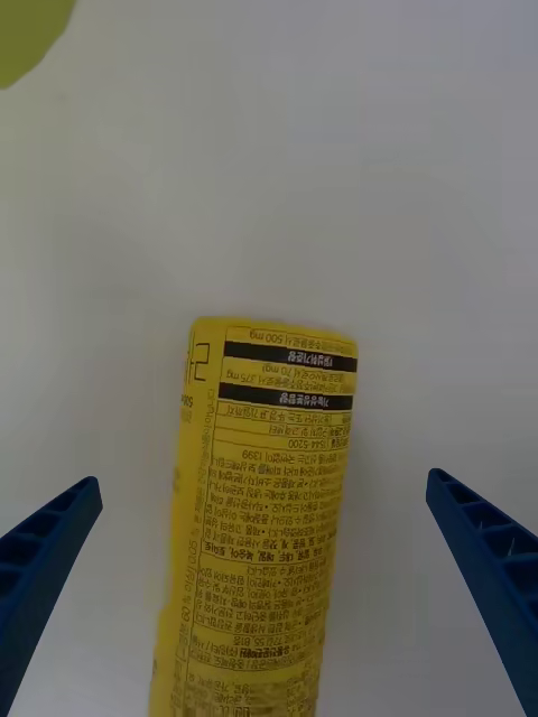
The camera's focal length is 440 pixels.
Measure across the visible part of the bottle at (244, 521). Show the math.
Physical size: about 5.7 cm
Endpoints: (172, 514), (336, 532)
Size in the image = sqrt((336 - 172)^2 + (532 - 514)^2) = 165 px
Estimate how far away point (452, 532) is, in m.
0.120
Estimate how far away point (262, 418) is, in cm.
13.6
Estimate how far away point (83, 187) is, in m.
0.202
